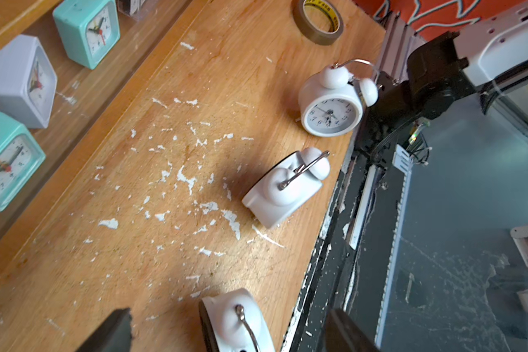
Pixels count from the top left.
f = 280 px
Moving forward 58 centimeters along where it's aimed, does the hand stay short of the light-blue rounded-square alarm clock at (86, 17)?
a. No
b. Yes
a
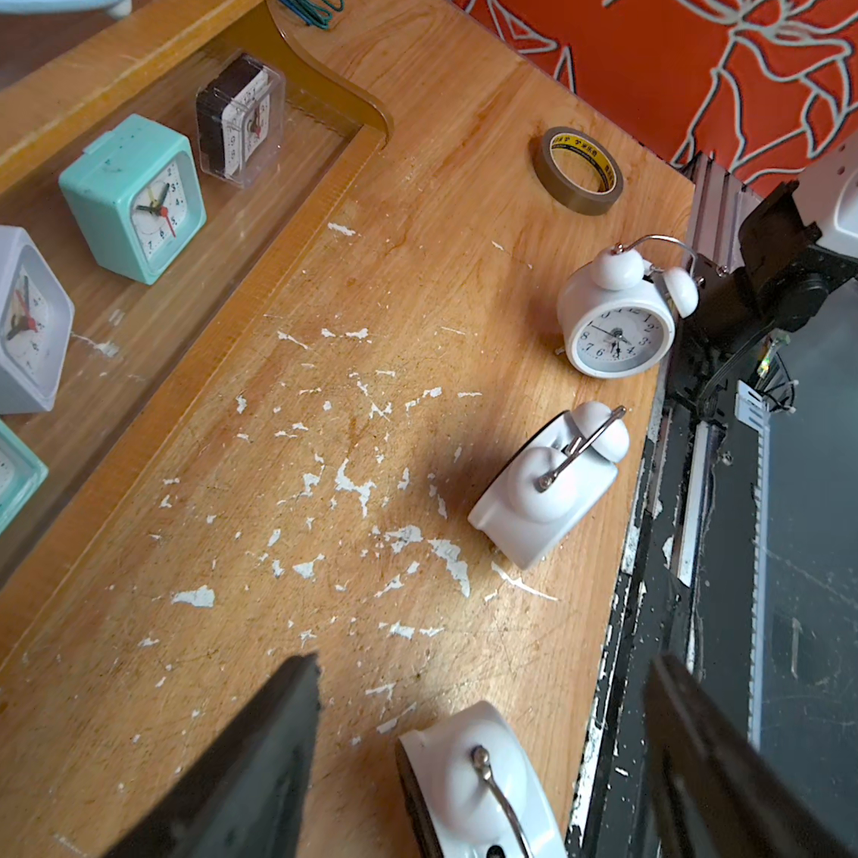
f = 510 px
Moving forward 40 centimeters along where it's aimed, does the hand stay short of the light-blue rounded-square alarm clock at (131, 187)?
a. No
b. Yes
a
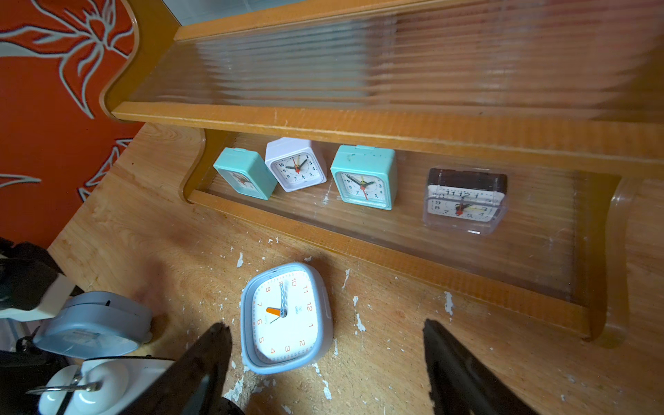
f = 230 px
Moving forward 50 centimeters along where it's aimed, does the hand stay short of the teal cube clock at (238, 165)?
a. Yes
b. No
b
